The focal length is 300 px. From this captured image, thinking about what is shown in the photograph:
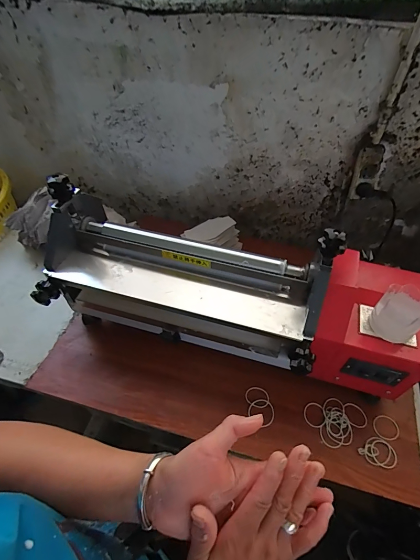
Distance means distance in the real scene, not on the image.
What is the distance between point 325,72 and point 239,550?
0.858 meters

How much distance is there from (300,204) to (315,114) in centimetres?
26.7

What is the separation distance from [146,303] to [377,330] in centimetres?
41.6

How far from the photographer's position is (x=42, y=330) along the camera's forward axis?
0.779m

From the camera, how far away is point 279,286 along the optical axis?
0.591 meters

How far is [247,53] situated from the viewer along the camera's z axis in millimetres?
708

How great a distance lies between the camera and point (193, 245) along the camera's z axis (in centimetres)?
62.3

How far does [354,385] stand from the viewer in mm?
593

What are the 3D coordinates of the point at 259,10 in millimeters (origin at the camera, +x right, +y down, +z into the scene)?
(112, -587, 683)

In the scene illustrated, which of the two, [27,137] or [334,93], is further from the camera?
[27,137]

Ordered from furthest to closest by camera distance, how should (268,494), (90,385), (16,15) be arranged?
(16,15) → (90,385) → (268,494)

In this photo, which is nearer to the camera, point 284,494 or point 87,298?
point 284,494

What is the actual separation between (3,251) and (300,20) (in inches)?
39.27

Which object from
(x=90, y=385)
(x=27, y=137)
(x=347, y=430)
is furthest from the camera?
(x=27, y=137)

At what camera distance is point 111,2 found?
743mm

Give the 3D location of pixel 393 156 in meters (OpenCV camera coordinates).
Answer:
(0.477, -0.316, 0.769)

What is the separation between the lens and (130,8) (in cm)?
73.5

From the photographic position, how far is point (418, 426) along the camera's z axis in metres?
0.586

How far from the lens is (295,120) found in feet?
2.564

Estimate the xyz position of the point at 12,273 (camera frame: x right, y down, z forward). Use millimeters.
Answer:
(-559, -13, 915)

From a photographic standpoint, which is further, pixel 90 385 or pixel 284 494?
pixel 90 385

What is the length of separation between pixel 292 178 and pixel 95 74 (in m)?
0.609

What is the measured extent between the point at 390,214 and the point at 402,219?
40 mm
